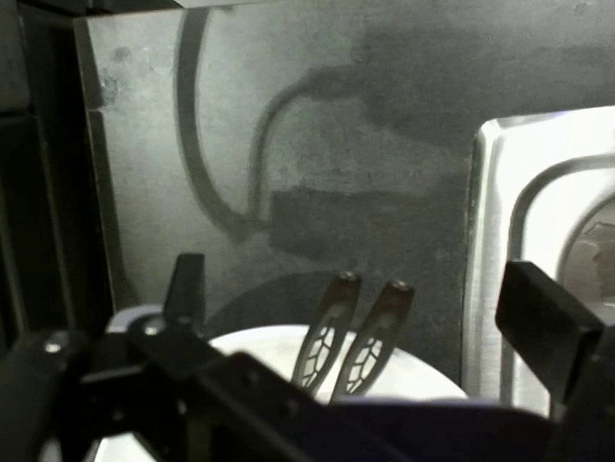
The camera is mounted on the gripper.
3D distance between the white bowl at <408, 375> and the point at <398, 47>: 0.14 metres
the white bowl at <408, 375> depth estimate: 0.21 metres
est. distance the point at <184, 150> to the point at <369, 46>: 0.10 metres
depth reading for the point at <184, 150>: 0.26 metres
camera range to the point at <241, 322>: 0.28 metres
